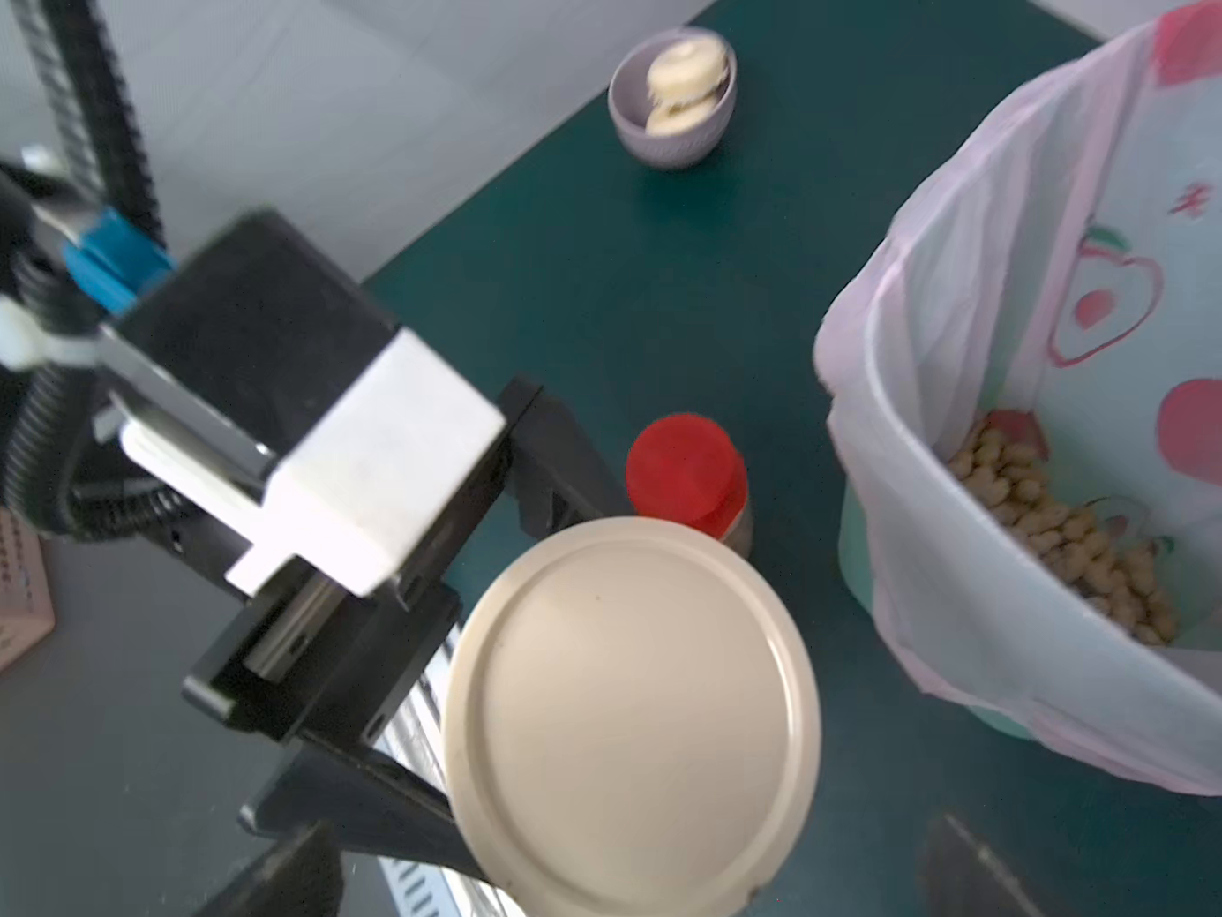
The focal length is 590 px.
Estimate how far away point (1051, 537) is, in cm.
34.2
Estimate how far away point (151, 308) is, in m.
0.073
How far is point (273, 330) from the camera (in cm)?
7.8
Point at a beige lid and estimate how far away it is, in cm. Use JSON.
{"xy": [630, 727], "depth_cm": 11.8}
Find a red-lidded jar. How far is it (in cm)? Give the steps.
Pixel: (685, 476)
Edge pixels: (630, 448), (749, 497)
Apparent size = √((749 − 630)² + (497 − 448)²) = 129 px
True size ≈ 7.5 cm
Depth = focal length × true size ÷ apparent size = 590 × 7.5 ÷ 129 = 34.3 cm
